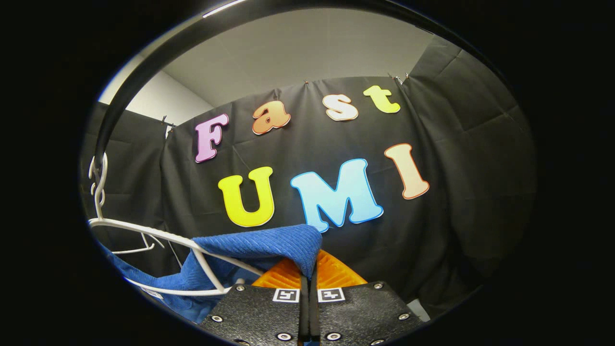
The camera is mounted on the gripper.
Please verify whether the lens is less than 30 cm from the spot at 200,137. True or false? False
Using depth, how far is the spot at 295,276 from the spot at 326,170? About 0.599 m.
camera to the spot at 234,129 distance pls The depth is 0.791 m.
